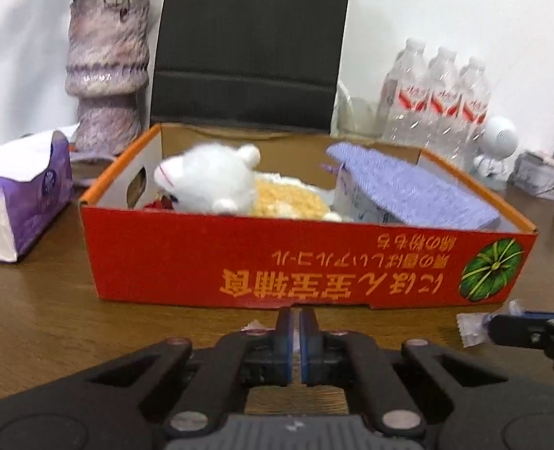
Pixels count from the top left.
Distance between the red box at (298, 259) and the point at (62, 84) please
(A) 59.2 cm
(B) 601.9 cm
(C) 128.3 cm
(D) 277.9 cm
(A)
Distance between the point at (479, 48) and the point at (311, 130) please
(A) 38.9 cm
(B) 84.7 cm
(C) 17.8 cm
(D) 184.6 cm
(A)
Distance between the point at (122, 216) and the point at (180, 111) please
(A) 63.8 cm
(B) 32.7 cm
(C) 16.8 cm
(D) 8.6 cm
(B)
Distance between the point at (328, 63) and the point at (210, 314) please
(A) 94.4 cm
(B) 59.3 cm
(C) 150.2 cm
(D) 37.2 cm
(D)
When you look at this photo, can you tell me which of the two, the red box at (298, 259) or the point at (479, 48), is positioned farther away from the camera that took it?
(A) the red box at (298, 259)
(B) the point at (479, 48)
(B)
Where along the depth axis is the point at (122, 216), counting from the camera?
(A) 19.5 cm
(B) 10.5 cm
(A)
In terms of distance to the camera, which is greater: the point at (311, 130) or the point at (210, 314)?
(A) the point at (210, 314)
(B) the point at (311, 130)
(B)
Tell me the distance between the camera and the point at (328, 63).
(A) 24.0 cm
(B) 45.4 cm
(B)
